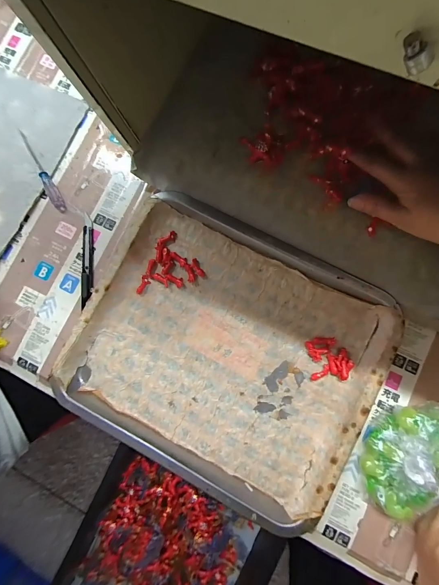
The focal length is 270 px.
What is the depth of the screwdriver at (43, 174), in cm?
34.5
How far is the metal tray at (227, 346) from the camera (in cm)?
28.7
